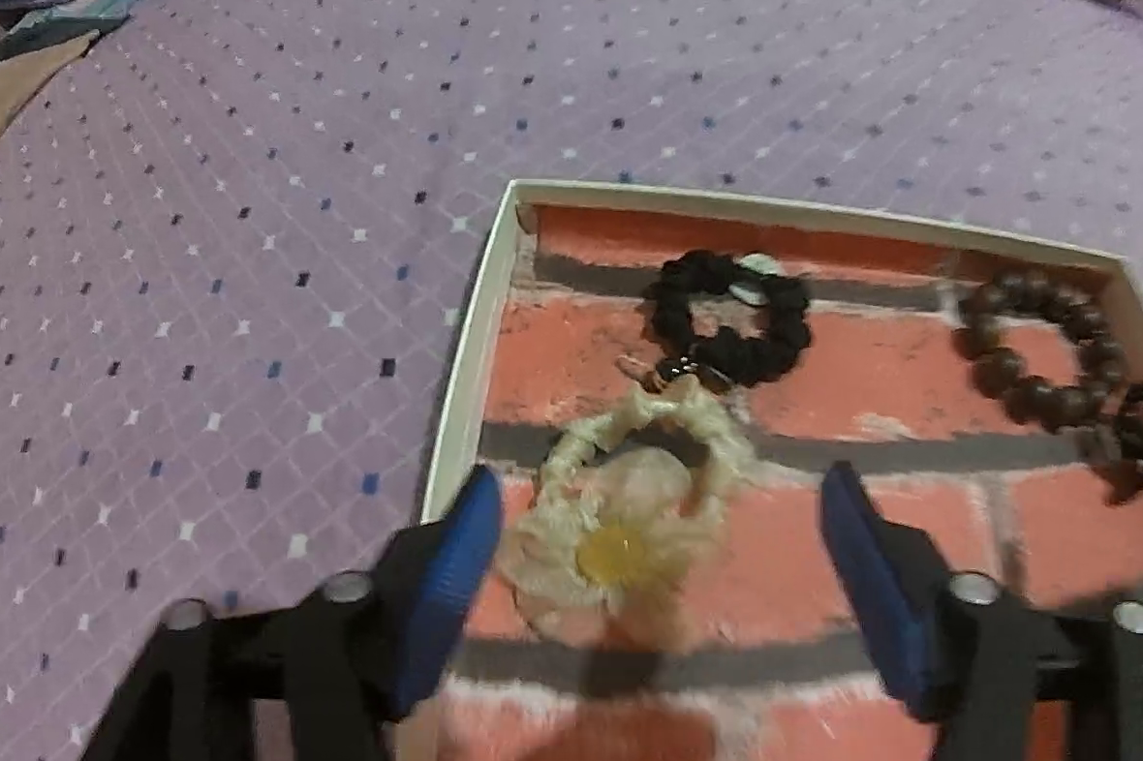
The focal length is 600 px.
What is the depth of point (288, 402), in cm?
20.6
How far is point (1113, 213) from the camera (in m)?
0.341
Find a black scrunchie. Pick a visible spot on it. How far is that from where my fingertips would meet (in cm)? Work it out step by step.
Where the fingertips would meet: at (654, 467), depth ≈ 13.1 cm
Black scrunchie: at (750, 360), depth ≈ 22.4 cm
Ahead = object depth - fingertip depth = 22.4 - 13.1 = 9.3 cm
Right of the fingertips ≈ 3.6 cm
Down from the fingertips ≈ -1.6 cm
Distance = √(ahead² + right² + down²) = √(9.3² + 3.6² + (-1.6)²) = 10.1 cm
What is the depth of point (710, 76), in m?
0.367
